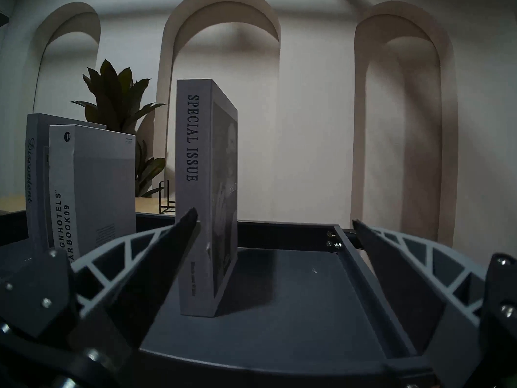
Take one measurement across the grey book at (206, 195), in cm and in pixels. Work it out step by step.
Physical size ≈ 26.4 cm
Opposite edges: (206, 79), (206, 316)
Size in the image = 316 - 79 = 237 px
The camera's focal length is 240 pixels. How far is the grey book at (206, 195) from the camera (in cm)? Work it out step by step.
Depth = focal length · physical size / size in the image = 240 · 26.4 / 237 = 26.7 cm
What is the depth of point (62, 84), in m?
1.625
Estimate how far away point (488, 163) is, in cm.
155.0
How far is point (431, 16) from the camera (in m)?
1.560
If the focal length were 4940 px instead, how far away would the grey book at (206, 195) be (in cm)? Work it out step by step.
Depth = focal length · physical size / size in the image = 4940 · 26.4 / 237 = 550.3 cm
